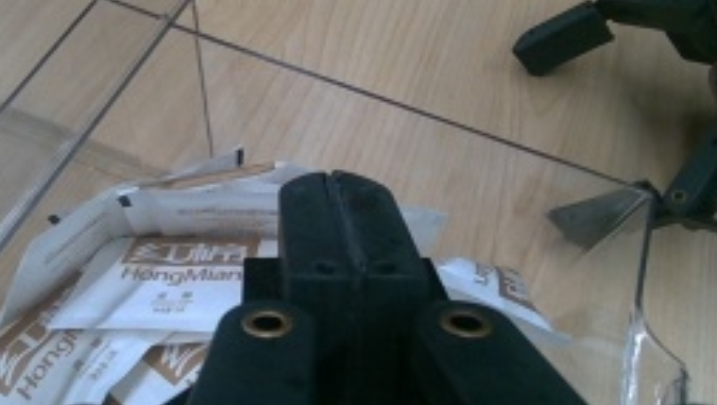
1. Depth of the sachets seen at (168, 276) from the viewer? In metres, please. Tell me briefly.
Maybe 0.180 metres.
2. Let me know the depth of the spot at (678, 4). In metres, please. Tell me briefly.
Roughly 0.263 metres from the viewpoint.
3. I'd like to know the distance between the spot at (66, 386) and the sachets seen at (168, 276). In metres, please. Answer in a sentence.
I get 0.042 metres.
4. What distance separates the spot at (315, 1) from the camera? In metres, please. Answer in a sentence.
Its depth is about 0.330 metres.
